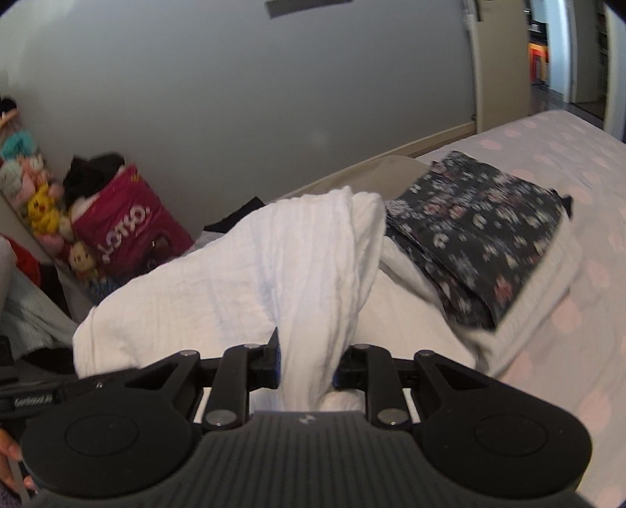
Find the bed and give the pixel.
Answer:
(567, 164)

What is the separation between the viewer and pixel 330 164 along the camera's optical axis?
5.174 ft

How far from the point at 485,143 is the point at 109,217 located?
1383mm

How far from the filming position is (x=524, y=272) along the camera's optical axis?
0.956 ft

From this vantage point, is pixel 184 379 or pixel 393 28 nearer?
pixel 184 379

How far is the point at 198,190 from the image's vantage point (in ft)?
4.624

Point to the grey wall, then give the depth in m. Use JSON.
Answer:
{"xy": [273, 109], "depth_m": 1.273}

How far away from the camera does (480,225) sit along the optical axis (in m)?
0.340

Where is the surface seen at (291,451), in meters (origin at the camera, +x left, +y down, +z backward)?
(0.004, 0.035, -0.047)

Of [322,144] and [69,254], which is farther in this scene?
[322,144]

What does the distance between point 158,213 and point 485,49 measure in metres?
2.093

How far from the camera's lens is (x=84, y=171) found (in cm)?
91.2

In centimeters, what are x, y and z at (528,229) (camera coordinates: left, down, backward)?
(-29.5, -4.7, -31.9)

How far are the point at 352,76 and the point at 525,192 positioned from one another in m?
1.248

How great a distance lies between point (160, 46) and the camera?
0.879m

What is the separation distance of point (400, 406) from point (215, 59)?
4.619 ft

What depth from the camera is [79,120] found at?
0.918 metres

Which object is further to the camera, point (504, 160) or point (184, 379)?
point (504, 160)

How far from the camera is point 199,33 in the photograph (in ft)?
2.981
